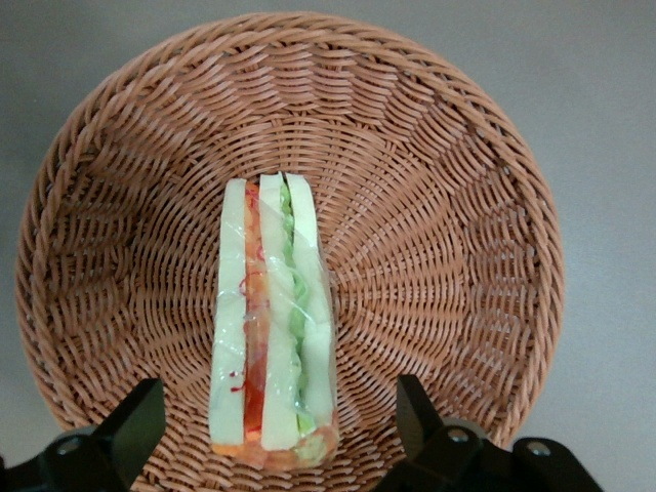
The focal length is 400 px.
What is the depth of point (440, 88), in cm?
19.5
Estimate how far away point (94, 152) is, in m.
0.205
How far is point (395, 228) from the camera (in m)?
0.246
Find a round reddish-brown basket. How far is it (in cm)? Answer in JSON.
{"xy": [438, 224], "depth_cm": 24.7}
